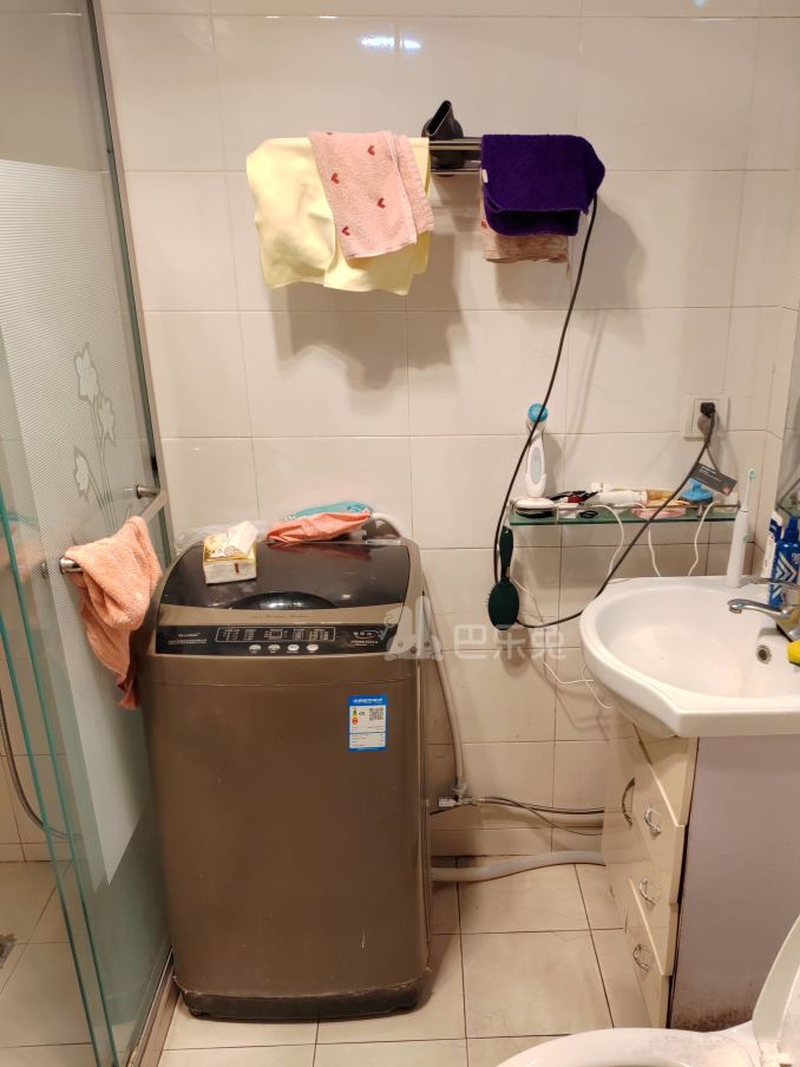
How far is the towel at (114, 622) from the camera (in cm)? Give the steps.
Edges: (76, 545), (134, 706)
Actual size across the view ≈ 30.4 cm
Size in the image = √((134 - 76)² + (706 - 545)²) = 171 px
Focal length ≈ 980 px
Distance = focal length × actual size / size in the image = 980 × 30.4 / 171 = 174.2 cm
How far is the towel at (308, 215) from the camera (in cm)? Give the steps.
Edges: (249, 188), (429, 188)
Actual size across the view ≈ 32.6 cm
Size in the image = 429 - 249 = 180 px
Distance = focal length × actual size / size in the image = 980 × 32.6 / 180 = 177.5 cm
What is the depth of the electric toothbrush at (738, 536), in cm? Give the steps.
Edges: (750, 469), (732, 588)
Actual size across the view ≈ 24.9 cm
Size in the image = √((750 - 732)² + (588 - 469)²) = 120 px
Distance = focal length × actual size / size in the image = 980 × 24.9 / 120 = 203.3 cm
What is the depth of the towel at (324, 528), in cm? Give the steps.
Edges: (265, 536), (367, 523)
Actual size across the view ≈ 21.2 cm
Size in the image = √((367 - 265)² + (536 - 523)²) = 103 px
Distance = focal length × actual size / size in the image = 980 × 21.2 / 103 = 201.7 cm
